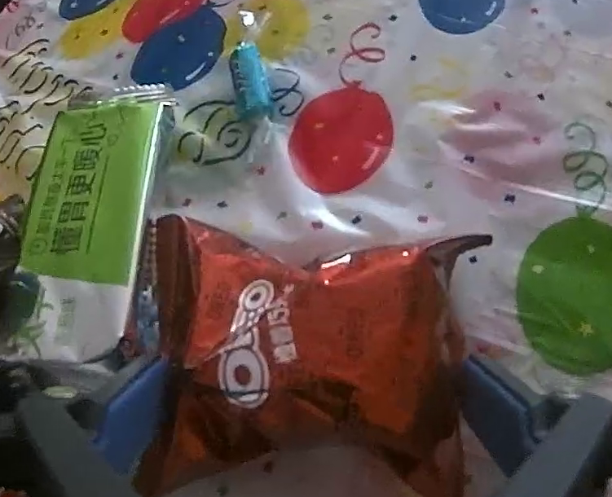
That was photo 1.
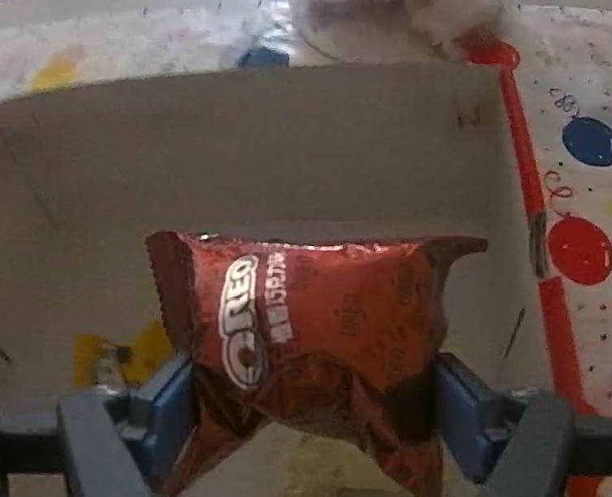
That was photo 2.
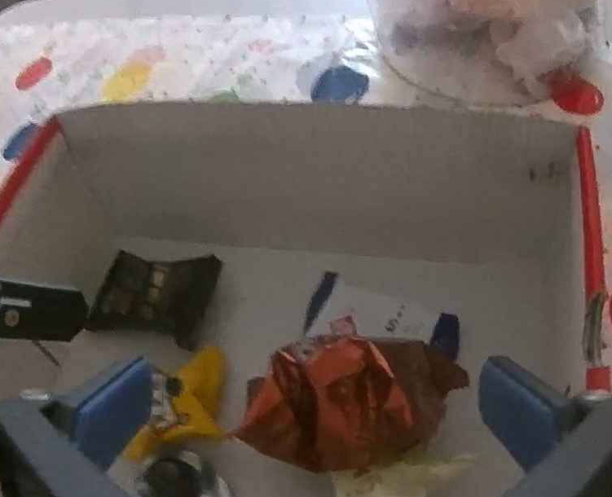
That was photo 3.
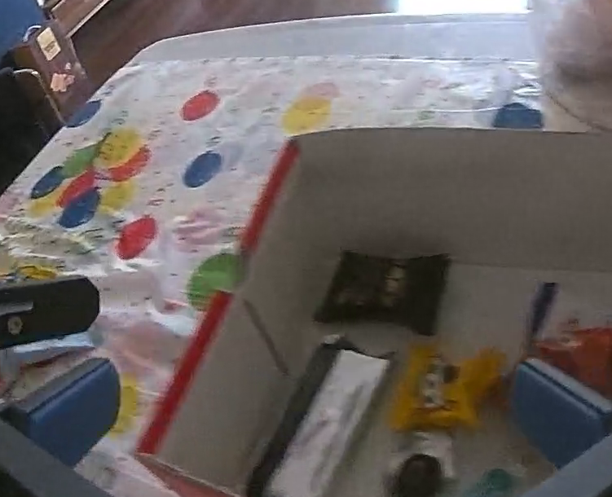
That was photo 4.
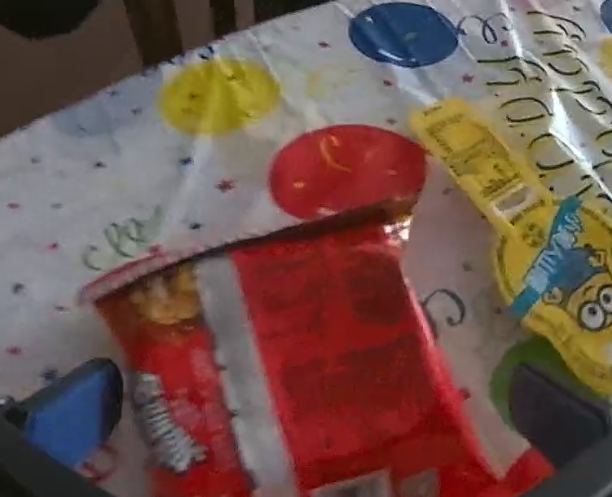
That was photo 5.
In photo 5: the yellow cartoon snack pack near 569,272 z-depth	18.2 cm
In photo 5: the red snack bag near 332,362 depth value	14.5 cm
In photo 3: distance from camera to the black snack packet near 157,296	31.9 cm
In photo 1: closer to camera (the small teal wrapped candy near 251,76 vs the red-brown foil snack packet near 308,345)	the red-brown foil snack packet
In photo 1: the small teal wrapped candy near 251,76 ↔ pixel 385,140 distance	5.7 cm
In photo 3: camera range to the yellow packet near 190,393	28.7 cm
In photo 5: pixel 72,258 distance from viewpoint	18.6 cm
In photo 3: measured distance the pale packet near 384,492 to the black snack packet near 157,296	16.2 cm
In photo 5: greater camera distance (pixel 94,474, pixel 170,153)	pixel 170,153
